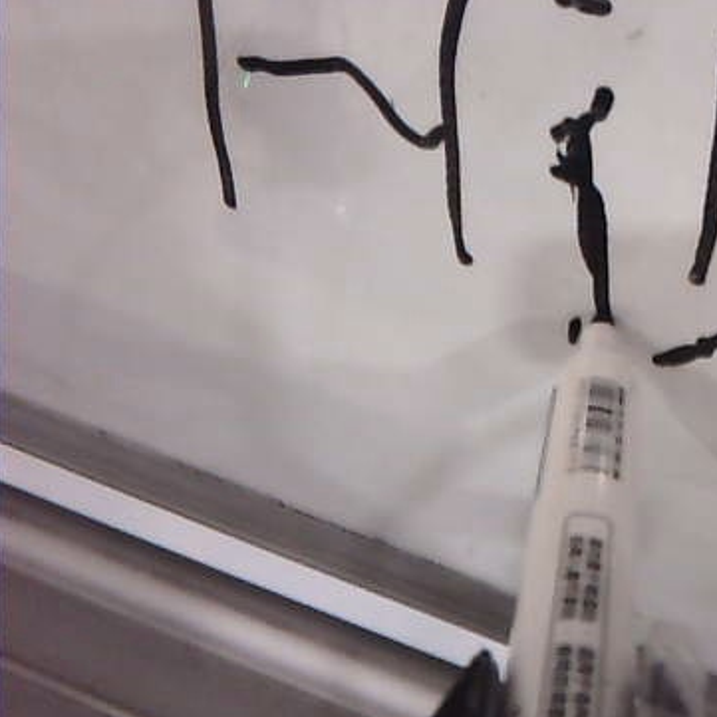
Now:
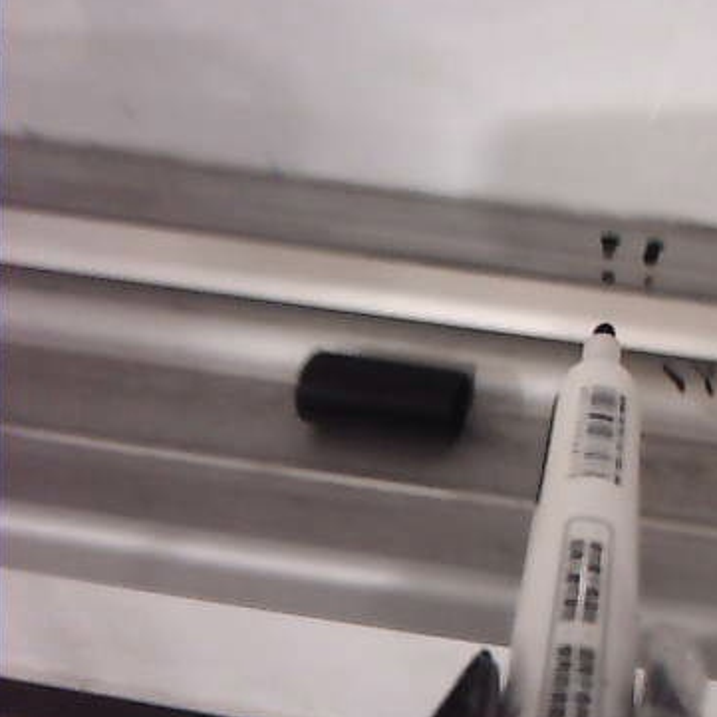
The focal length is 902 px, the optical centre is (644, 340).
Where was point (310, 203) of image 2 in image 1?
hidden
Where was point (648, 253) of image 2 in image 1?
out of view
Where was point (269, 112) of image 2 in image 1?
hidden
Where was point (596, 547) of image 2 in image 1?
moved
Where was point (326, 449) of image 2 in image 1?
out of view
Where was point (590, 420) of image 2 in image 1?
moved
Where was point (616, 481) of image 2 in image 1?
moved
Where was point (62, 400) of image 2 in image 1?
out of view
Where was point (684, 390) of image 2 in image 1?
out of view
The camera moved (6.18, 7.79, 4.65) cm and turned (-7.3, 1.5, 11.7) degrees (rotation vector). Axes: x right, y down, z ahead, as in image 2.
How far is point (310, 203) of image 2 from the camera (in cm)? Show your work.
Same point in image 1: hidden, so can't triangulate
Depth by eye ≈ 18.8 cm
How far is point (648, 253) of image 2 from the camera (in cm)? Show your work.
Same point in image 1: out of view, so can't triangulate
Depth by eye ≈ 18.5 cm
